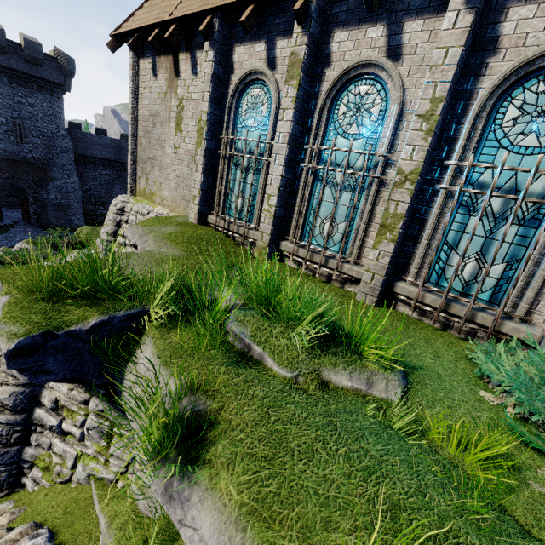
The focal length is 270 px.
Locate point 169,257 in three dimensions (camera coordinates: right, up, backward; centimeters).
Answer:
(-217, 31, -571)

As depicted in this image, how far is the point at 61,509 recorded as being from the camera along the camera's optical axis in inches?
161

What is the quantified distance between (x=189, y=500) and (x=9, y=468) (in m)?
4.69

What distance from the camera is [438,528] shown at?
2066 millimetres

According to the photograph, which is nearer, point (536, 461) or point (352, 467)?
point (352, 467)

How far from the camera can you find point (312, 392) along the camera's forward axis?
3.21m

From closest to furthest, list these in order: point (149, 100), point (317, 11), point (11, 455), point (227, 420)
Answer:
point (227, 420)
point (11, 455)
point (317, 11)
point (149, 100)

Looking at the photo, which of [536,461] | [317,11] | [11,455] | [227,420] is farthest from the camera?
[317,11]

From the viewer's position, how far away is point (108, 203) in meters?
35.7

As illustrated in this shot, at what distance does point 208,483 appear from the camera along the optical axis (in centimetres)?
224

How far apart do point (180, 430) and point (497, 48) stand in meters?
6.96

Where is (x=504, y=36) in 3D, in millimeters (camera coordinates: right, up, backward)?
(3622, 3689, -4254)

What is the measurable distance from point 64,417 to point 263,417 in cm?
381

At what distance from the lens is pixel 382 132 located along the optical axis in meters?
5.50

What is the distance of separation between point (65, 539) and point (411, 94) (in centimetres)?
888

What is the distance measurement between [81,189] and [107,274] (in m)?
35.9

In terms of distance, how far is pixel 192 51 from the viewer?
841 centimetres

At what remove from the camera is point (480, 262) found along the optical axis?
4926mm

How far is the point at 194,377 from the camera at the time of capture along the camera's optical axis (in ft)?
9.49

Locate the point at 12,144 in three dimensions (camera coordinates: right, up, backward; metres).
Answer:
(-25.31, 12.47, -26.52)

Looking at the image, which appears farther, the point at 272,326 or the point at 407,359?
the point at 407,359

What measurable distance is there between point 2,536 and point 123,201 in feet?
33.9

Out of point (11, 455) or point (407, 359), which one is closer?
point (407, 359)
